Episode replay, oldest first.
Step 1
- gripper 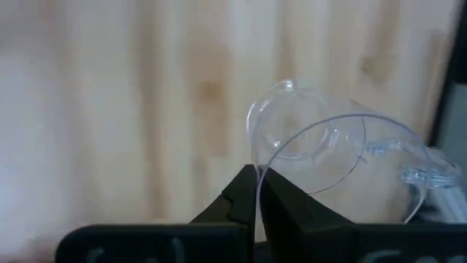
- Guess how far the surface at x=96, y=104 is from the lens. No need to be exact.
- Estimated at 210 millimeters.
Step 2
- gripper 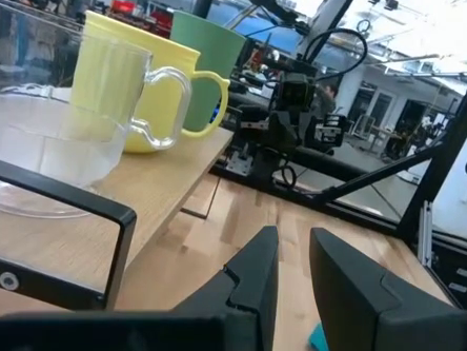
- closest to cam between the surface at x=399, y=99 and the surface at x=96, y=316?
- I'd say the surface at x=96, y=316.
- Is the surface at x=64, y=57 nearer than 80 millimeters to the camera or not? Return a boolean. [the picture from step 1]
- False
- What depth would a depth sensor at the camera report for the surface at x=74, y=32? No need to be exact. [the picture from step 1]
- Close to 192 millimeters.
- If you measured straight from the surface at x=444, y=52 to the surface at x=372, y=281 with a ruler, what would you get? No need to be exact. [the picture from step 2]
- Approximately 5389 millimeters.
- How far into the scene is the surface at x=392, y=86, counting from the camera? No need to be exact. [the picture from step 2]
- I'd estimate 4483 millimeters.
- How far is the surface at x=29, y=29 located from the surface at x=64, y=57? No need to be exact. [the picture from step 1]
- That's roughly 29 millimeters.
